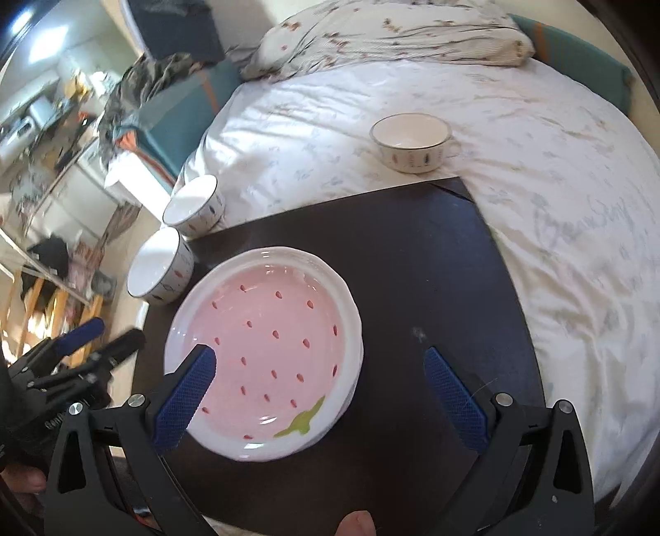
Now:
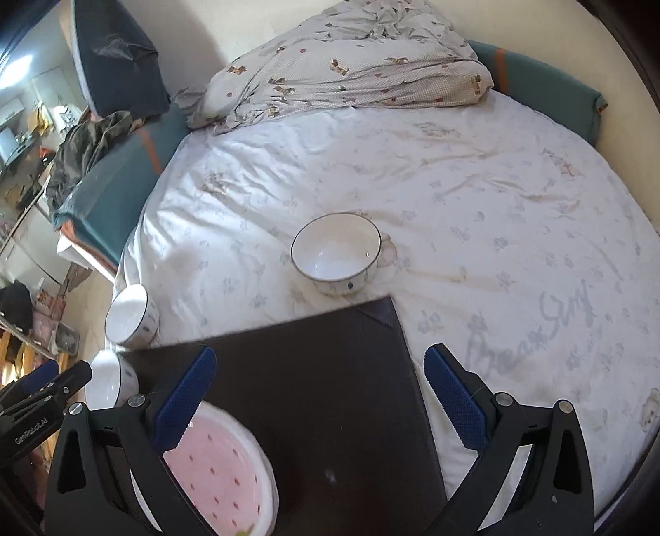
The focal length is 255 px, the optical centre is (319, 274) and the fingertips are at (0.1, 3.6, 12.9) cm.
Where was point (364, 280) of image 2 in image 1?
[437, 160]
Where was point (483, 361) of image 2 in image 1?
[550, 230]
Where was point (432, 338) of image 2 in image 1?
[502, 208]
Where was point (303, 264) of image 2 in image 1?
[383, 138]
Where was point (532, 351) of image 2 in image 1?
[589, 229]
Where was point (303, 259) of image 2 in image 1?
[383, 136]
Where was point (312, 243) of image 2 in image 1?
[390, 129]
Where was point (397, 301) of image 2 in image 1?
[467, 180]
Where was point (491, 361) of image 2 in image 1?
[556, 230]
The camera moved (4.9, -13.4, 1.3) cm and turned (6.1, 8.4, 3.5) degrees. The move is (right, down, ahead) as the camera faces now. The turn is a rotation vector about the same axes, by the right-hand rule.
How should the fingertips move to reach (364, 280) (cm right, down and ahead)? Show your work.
Same point in image 1: (437, 160)
Lens distortion: too large to triangulate
Estimated depth ~ 29.8 cm
Right of the camera = (x - centre x) * depth / focal length = (364 - 319) * 29.8 / 255 = 5.3 cm
Down from the camera = (y - centre y) * depth / focal length = (280 - 274) * 29.8 / 255 = 0.7 cm
From the fingertips = (right, down, depth) - fingertips = (5.3, 0.7, 29.8) - (0.1, 3.6, 12.9) = (5.2, -2.9, 16.9) cm
Would closing now pinch that exact spot? no
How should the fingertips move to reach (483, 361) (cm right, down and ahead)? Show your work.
Same point in image 1: (550, 230)
Lens distortion: too large to triangulate
Estimated depth ~ 21.7 cm
Right of the camera ~ 17.3 cm
Down from the camera ~ 9.2 cm
From the fingertips = (right, down, depth) - fingertips = (17.3, 9.2, 21.7) - (0.1, 3.6, 12.9) = (17.2, 5.6, 8.8) cm
Would closing now pinch that exact spot? no
